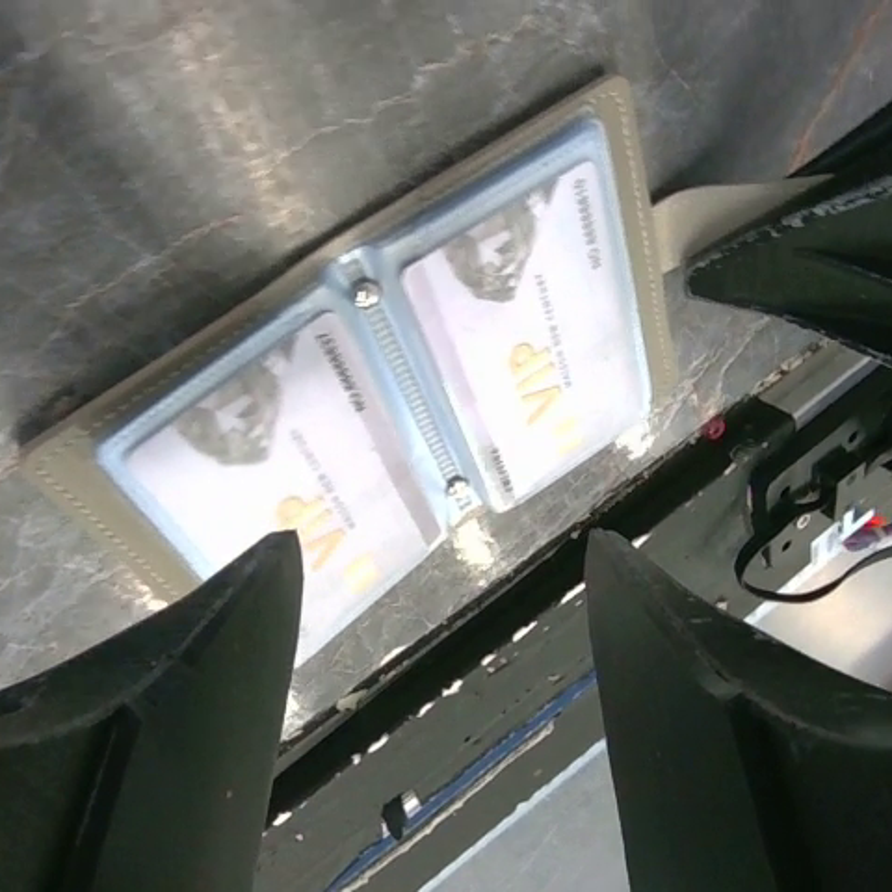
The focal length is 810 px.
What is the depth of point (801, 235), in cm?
19.9
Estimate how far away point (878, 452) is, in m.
0.355
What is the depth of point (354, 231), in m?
0.177
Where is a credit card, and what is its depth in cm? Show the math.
Position in the image: (279, 456)
Opposite edges: (194, 567), (395, 430)
Apparent size = √((395 − 194)² + (567 − 430)²) = 243 px
True size ≈ 5.8 cm
Depth = focal length × true size ÷ apparent size = 810 × 5.8 ÷ 243 = 19.3 cm
